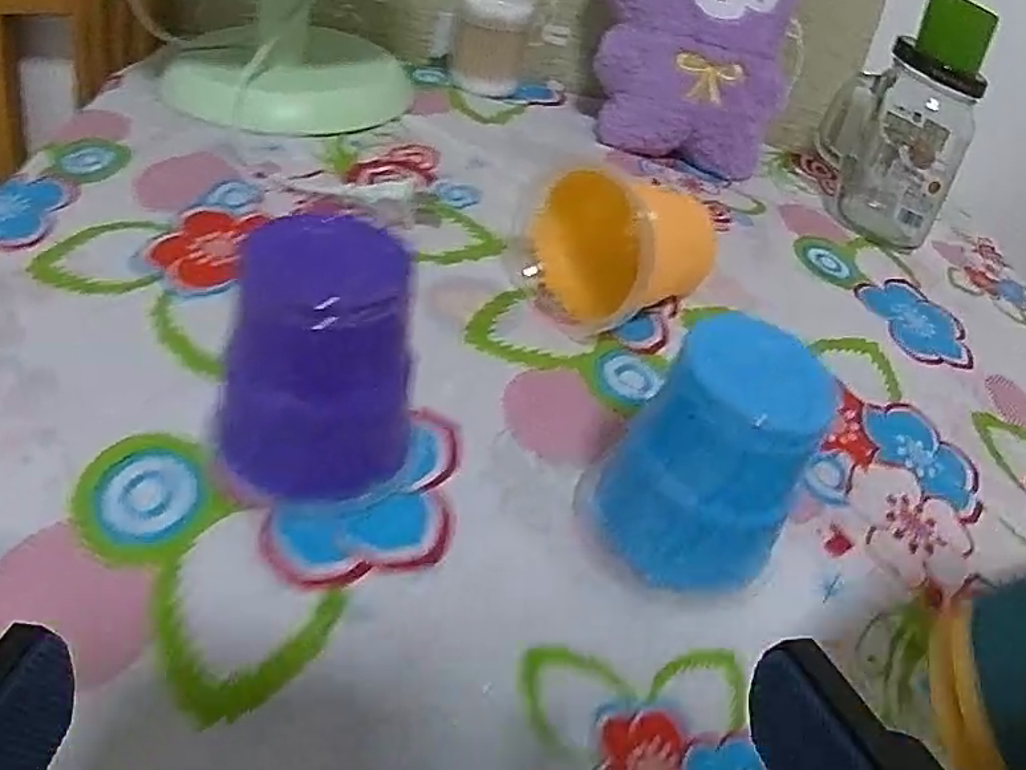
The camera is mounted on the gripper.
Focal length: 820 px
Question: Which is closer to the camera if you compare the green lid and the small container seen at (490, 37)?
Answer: the green lid

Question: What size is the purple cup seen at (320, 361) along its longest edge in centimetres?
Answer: 9.1 centimetres

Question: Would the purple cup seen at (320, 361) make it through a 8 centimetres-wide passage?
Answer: yes

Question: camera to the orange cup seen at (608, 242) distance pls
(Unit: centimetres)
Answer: 36.7 centimetres

